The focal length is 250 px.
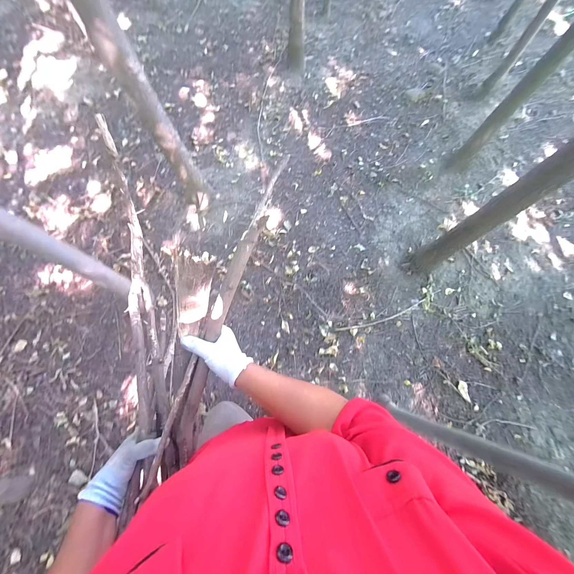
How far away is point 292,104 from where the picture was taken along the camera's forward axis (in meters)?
2.041

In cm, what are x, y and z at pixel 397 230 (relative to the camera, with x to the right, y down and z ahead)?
(73.1, -37.5, 166.6)

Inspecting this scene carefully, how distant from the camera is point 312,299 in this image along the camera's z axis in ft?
4.888

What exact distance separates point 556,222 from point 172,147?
2552 millimetres

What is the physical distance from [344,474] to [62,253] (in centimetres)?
106.6

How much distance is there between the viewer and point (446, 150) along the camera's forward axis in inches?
75.70

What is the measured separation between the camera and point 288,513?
0.206 meters

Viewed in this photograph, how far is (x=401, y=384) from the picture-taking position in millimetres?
1320

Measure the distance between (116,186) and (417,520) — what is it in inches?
84.21

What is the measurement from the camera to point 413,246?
1598mm

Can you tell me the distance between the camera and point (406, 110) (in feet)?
6.951

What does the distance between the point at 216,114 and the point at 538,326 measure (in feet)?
8.559

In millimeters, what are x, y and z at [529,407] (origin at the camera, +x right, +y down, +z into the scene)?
(1247, 621, 1295)

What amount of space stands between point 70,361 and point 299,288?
129.4cm

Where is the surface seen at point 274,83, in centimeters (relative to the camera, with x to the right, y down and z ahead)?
(-10.2, -169.9, 210.9)

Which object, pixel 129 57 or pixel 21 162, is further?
pixel 21 162

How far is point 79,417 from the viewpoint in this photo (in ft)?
4.034

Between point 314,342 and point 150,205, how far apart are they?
54.53 inches

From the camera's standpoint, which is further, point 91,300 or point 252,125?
point 252,125

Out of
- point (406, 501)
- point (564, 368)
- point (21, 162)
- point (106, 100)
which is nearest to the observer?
point (406, 501)

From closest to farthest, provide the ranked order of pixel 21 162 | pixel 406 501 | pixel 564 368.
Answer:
pixel 406 501 → pixel 564 368 → pixel 21 162

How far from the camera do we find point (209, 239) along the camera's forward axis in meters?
1.592

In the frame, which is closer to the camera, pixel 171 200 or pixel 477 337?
pixel 477 337
